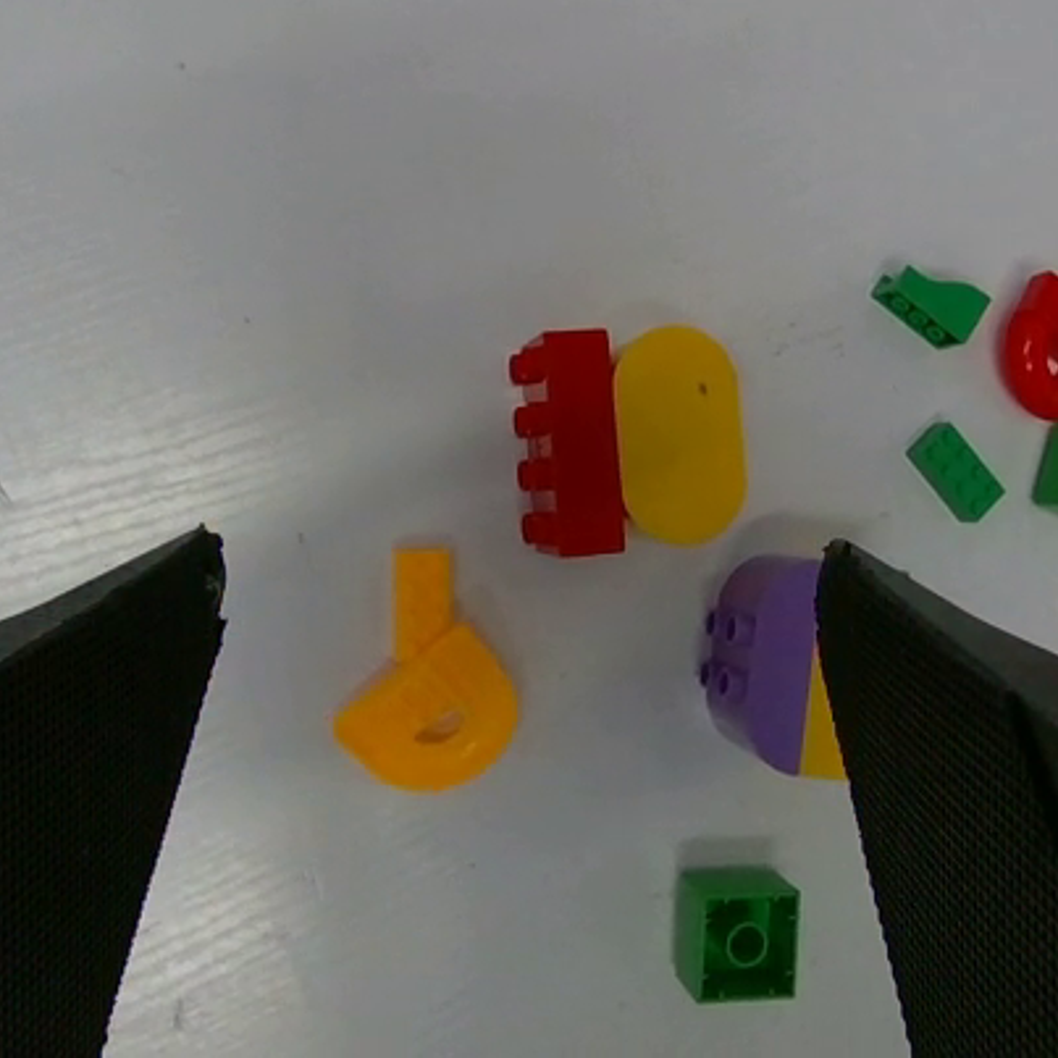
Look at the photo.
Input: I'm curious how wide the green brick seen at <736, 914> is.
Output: 3.6 cm
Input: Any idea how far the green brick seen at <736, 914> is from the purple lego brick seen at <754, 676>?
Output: 7.4 cm
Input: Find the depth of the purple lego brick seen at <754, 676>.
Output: 29.9 cm
